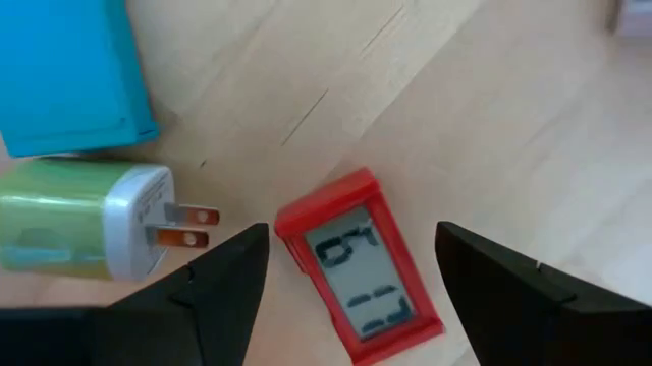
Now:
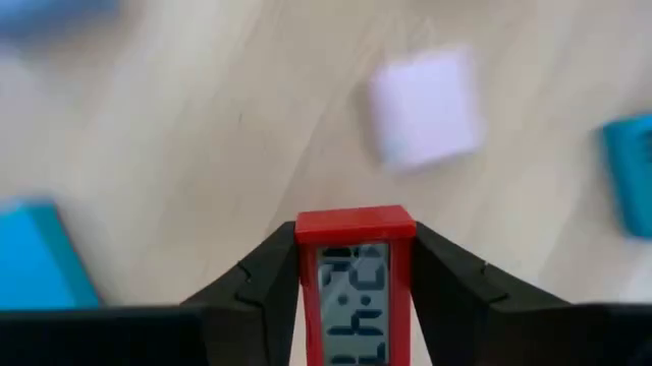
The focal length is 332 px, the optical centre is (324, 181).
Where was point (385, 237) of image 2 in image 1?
moved
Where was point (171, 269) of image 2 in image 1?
[265, 83]
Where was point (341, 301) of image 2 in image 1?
moved
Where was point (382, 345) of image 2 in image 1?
moved
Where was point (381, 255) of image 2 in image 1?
moved
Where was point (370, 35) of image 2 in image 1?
out of view
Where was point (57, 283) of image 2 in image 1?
[91, 30]
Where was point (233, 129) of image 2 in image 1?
out of view
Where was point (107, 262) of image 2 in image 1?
[169, 39]
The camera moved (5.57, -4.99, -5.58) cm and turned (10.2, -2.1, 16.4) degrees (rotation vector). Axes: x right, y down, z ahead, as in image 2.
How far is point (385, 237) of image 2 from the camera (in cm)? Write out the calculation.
In image 1: it moved, so can't triangulate
Depth by eye ≈ 8.8 cm
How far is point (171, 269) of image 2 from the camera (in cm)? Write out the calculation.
In image 1: (265, 83)
Lens distortion: small
With the camera's turn undone = (265, 83) rotated by (-10.2, 2.1, -16.4) degrees = (263, 162)
Disparity in y = 162 - 269 = -107 px
Pixels from centre = 162 - 181 = -19 px
Depth = (focal length × move down - pixels from centre × move ahead) / disparity = (332 × (-4.99) - (-19) × (-5.58)) / (-107) = (-1656.68 - 106.02) / (-107) = -1762.7 / (-107) = 16.5 cm
